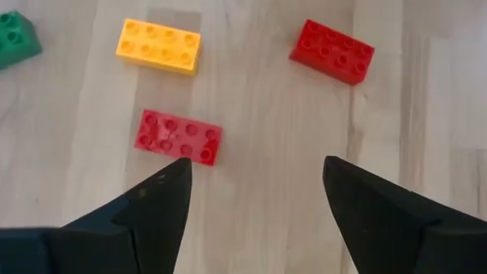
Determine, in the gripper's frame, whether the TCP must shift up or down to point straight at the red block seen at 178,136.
down
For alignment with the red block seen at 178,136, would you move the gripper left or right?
left
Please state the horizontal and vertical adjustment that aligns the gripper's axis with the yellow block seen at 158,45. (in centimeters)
left: 6.9 cm; up: 3.8 cm
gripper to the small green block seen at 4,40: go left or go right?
left
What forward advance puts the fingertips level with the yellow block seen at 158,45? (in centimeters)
approx. 13.5 cm
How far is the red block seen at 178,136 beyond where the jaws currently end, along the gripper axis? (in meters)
approx. 0.104 m
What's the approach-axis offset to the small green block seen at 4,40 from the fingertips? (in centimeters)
approx. 13.1 cm
